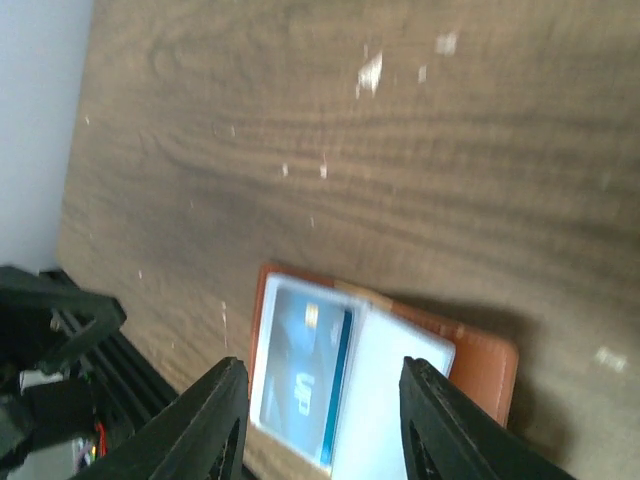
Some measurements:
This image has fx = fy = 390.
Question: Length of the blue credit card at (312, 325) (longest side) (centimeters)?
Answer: About 8.6 cm.

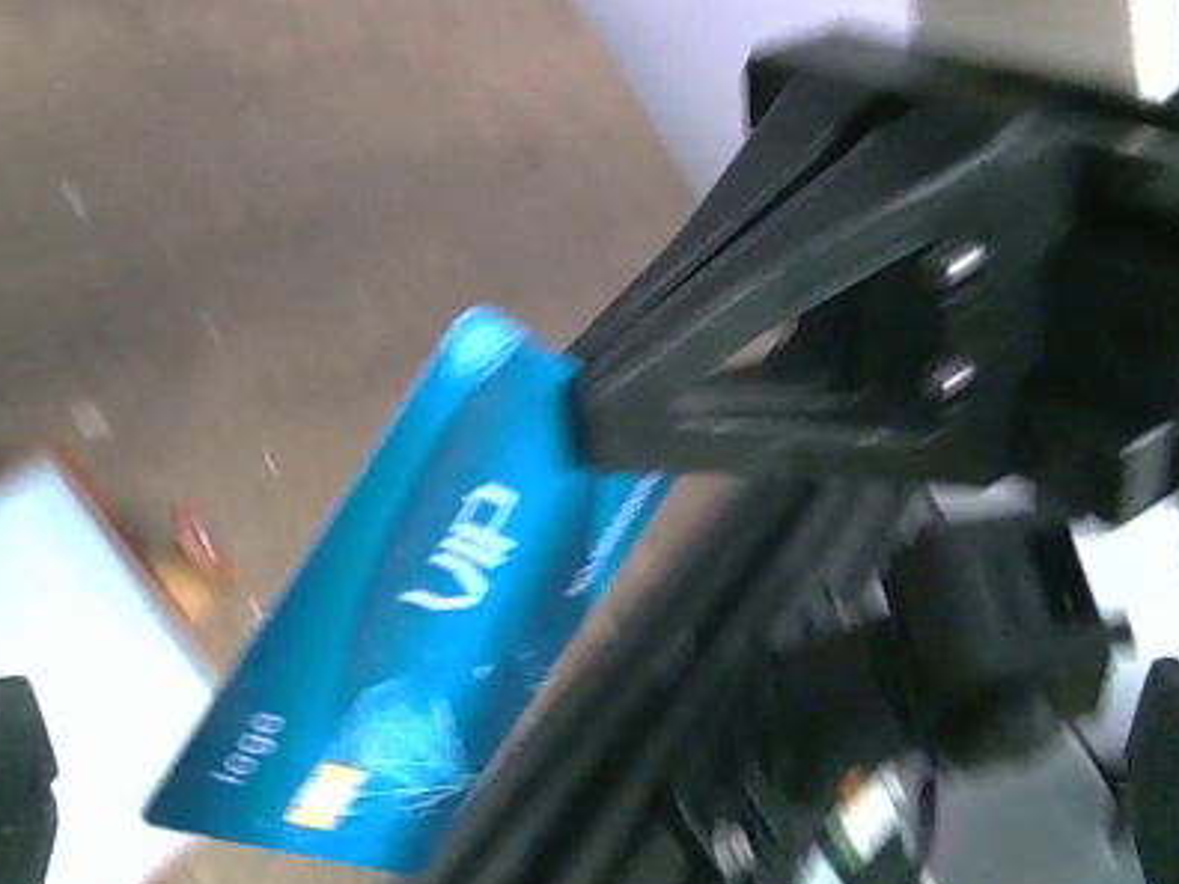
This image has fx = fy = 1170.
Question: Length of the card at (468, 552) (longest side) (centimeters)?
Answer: About 8.1 cm.

